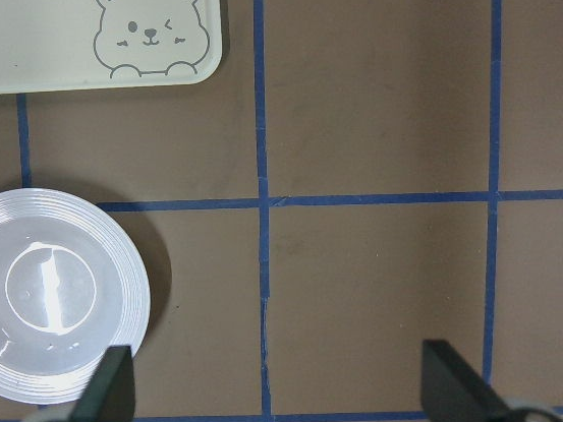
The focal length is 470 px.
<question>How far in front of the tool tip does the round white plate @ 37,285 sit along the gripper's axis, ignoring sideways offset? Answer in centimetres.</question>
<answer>Looks like 33.1 centimetres.</answer>
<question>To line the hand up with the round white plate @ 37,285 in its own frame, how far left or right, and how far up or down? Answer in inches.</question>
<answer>You'd move 8.9 inches to the left and 3.4 inches down.</answer>
